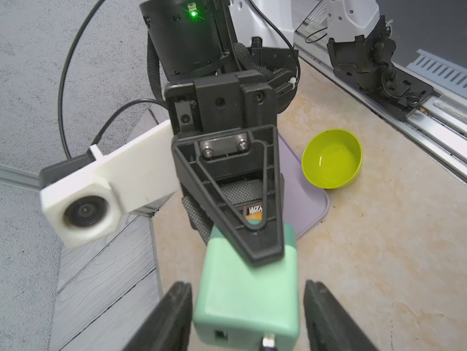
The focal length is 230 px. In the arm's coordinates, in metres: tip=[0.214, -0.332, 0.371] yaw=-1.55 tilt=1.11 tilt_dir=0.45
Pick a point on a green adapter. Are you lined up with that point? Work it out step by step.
Green adapter: pixel (245, 306)
Spot straight below the gripper: (241, 288)
Error right in the picture ≈ 0.007 m
Error up in the picture ≈ -0.005 m
Picture right, in the arm's axes = (cos(yaw), sin(yaw)) = (cos(-1.55), sin(-1.55)) = (0.021, -1.000)
Picture up, in the arm's axes = (-sin(yaw), cos(yaw)) = (1.000, 0.021)
Move = error right × picture right + error up × picture up = 0.007 × (0.021, -1.000) + (-0.005) × (1.000, 0.021) = (-0.005, -0.007) m
Goal = tip + move = (0.214, -0.332) + (-0.005, -0.007) = (0.209, -0.339) m
Distance to move = √((-0.005)² + (-0.007)²) = 0.009 m
Lined up (within 0.02 m)? 0.009 < 0.02, so yes
